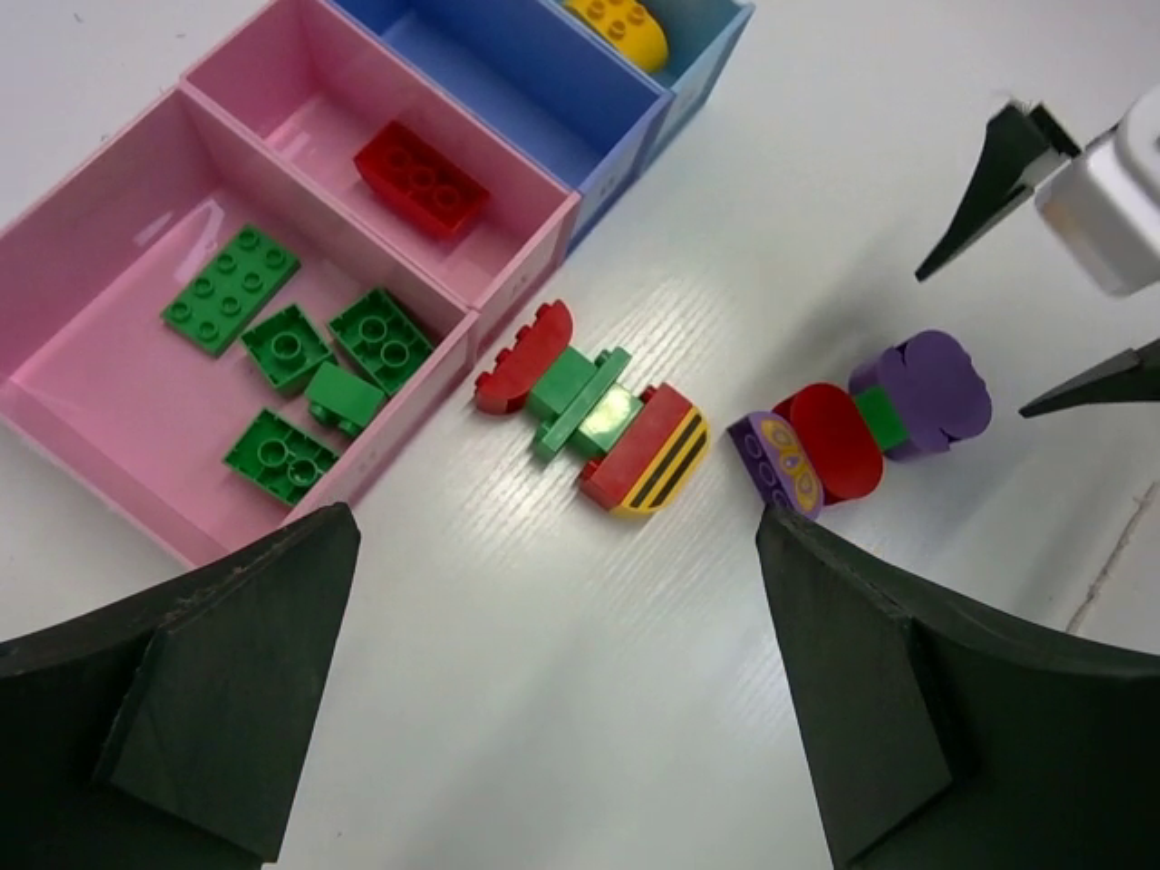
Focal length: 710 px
In a pixel editor, which arrow, right or left, would you hold to drag a marker placed on the small green brick at (x=211, y=312) over to the red lego at (x=405, y=171)?
1: left
2: right
2: right
Measuring each object's horizontal distance from the right edge of the image, which is farther, the red lego at (x=405, y=171) or the small green brick at (x=211, y=312)?
1: the small green brick
2: the red lego
1: the small green brick
